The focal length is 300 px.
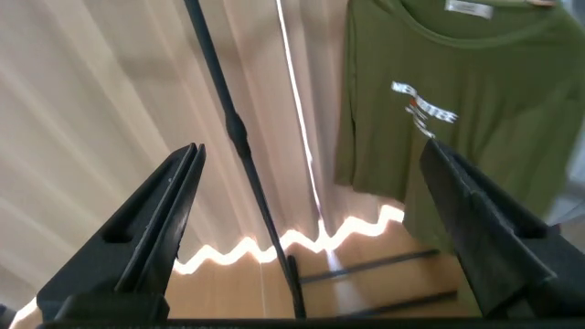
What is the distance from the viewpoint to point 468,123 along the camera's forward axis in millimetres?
446

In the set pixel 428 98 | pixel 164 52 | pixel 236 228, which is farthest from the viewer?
pixel 236 228

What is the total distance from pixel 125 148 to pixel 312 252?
2.581 feet

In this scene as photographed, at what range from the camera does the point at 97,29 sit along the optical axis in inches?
24.19

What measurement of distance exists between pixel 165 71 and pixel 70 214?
653 millimetres

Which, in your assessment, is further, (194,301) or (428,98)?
(194,301)

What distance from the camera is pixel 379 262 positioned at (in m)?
1.146

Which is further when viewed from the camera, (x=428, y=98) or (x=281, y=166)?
(x=281, y=166)

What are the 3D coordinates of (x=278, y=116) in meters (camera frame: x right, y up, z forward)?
(-0.029, 0.129, 0.821)

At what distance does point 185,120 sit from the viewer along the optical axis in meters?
0.778

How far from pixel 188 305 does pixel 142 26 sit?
3.282 ft

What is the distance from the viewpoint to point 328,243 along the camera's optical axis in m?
1.223

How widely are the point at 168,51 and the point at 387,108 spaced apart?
1.560 feet

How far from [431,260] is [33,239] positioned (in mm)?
1436

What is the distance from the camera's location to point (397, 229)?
4.013 feet

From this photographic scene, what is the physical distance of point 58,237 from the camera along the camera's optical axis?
1055mm

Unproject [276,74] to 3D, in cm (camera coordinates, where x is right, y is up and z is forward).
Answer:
(-3.0, 21.9, 73.7)

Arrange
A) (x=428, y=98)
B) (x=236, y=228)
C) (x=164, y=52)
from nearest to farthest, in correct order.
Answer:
(x=428, y=98) → (x=164, y=52) → (x=236, y=228)

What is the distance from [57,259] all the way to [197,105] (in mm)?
930

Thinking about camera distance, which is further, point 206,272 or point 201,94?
point 206,272

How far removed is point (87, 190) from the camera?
0.917 m

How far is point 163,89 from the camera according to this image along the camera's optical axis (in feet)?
2.343

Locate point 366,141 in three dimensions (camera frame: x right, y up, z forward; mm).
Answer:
(169, 48, 648)
